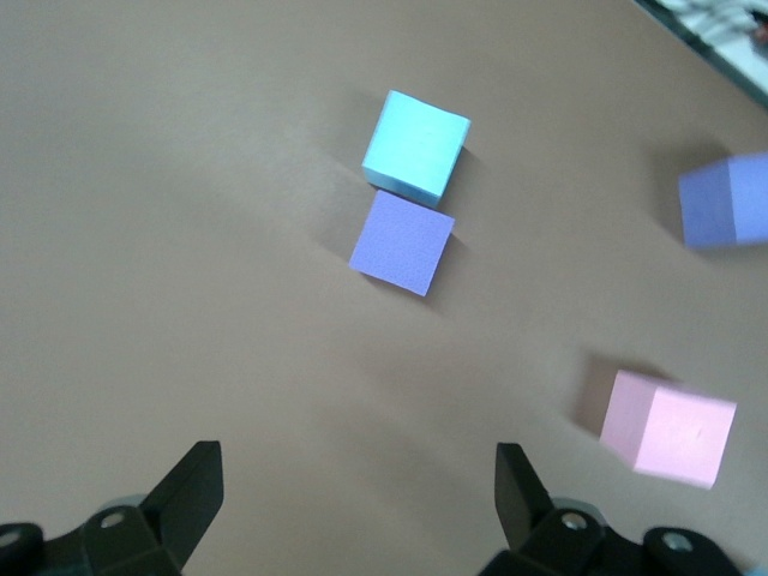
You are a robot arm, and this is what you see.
Q1. A graduated filter darkens the photo progressively toward its top edge. Which of the light blue block at [417, 141] or the pink block at [667, 431] gets darkened more?
A1. The light blue block

Q2. If the purple foam cube at [724, 195] were slid sideways to the nearer side edge of the photo, which edge would it reach, right or left?
A2. Right

Q3. After flipping this image so top swaps with bottom, is the pink block at [667, 431] on the right or left?
A3. Right

Q4. Imagine a barrier running down the left edge of the frame. Which would be nearer to it sideways, the purple foam cube at [724, 195] or the purple block at [401, 245]?
A4. The purple block

